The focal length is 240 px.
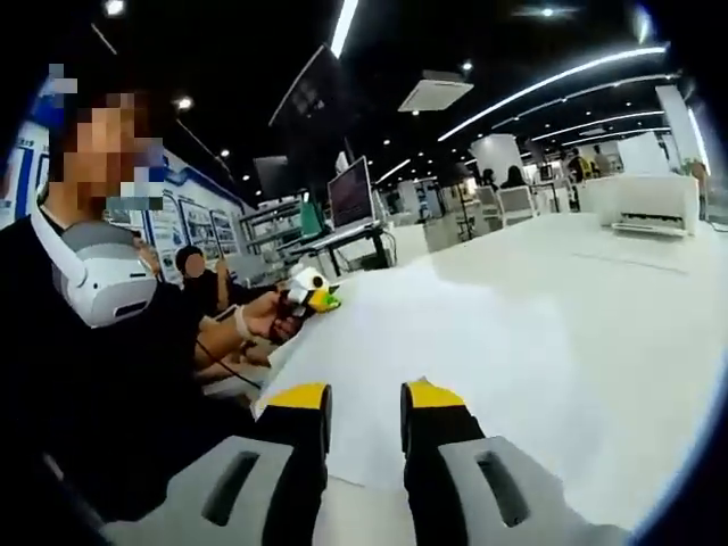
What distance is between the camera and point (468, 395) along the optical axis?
6.46 inches

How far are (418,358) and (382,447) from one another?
0.114 m

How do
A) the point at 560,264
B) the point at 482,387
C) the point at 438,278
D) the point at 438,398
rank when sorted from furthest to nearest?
the point at 438,278, the point at 560,264, the point at 482,387, the point at 438,398

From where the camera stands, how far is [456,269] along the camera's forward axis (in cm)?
49.7

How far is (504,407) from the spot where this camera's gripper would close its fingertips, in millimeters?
101

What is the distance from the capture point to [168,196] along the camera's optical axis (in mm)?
1639

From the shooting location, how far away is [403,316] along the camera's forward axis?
357 millimetres

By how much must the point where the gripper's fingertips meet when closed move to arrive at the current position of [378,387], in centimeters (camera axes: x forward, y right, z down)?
(8.7, 0.2, 5.1)

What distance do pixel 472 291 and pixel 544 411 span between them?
257 millimetres

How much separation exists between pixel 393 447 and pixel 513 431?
8.6cm

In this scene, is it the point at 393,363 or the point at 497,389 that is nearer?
the point at 497,389

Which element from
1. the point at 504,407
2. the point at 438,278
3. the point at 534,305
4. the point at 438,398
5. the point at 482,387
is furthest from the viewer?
the point at 438,278

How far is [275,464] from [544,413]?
0.168 metres

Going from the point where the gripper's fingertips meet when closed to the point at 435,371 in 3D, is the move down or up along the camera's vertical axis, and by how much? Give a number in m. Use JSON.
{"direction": "down", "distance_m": 0.035}

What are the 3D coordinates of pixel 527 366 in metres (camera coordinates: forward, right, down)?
(0.163, 0.141, 0.078)

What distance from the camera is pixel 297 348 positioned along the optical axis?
357mm

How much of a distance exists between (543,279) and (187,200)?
294.5 cm

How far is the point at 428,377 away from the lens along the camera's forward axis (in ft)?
0.676

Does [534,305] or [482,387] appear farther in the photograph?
[534,305]

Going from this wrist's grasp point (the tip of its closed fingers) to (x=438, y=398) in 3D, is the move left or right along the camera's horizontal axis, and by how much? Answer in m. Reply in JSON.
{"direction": "right", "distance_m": 0.019}

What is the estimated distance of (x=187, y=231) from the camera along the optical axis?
1.915 meters

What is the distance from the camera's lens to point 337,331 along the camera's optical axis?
378 millimetres

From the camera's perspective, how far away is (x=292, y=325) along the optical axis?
0.410 m

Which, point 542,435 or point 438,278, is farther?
point 438,278

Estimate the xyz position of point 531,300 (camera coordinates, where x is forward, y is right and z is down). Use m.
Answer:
(0.260, 0.219, 0.032)

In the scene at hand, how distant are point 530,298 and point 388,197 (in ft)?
14.137

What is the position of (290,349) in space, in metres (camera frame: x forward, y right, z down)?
(0.359, -0.118, 0.117)
